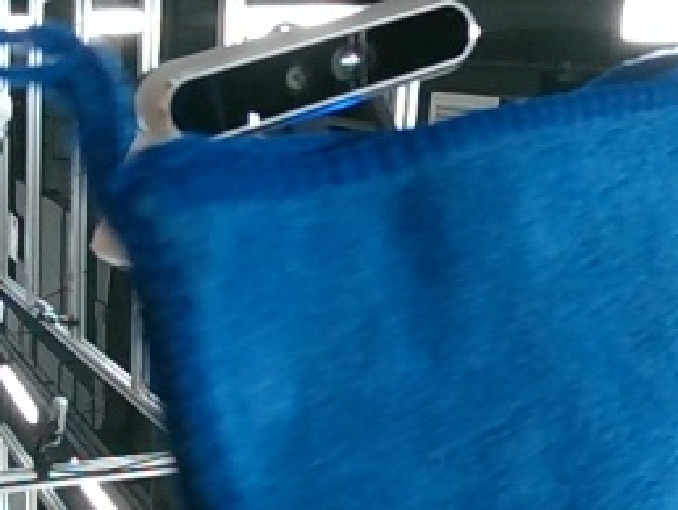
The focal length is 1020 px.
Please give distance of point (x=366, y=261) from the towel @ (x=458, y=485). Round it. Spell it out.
Three centimetres.

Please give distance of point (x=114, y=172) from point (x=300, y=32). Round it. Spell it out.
Twenty-two centimetres.

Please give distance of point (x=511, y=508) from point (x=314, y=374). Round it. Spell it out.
Four centimetres.

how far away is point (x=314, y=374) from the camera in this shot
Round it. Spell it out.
Twelve centimetres.

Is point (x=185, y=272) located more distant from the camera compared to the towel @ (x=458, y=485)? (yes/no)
No.

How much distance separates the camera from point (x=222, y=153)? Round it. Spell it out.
Twelve centimetres.

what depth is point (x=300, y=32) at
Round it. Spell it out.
Thirty-two centimetres.

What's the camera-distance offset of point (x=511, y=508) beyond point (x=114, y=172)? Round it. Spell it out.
Three centimetres.

